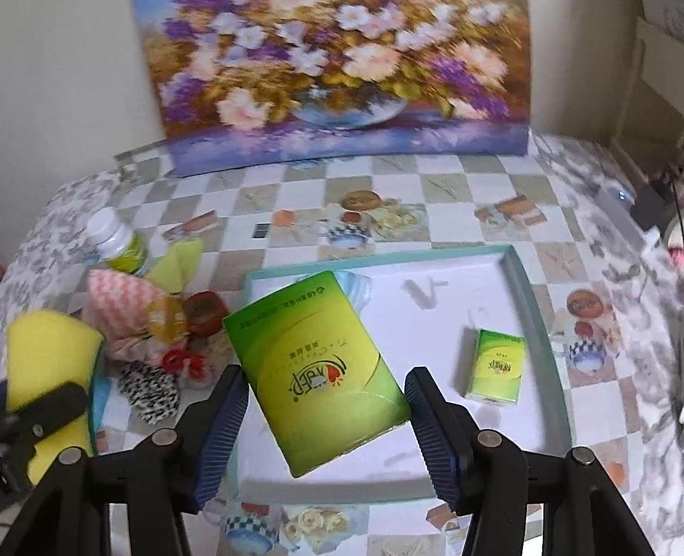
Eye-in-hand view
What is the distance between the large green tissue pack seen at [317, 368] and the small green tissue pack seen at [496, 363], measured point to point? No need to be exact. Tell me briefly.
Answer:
Around 22 cm, point to point.
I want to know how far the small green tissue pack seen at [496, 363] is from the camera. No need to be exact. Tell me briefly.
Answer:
Its depth is about 27 cm.
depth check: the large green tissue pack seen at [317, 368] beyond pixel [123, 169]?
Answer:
No.
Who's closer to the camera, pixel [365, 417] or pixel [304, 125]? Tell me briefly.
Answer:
Looks like pixel [365, 417].
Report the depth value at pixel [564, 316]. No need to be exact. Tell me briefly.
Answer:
It's about 31 cm away.
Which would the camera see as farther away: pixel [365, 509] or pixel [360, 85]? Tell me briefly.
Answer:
Pixel [360, 85], by depth.
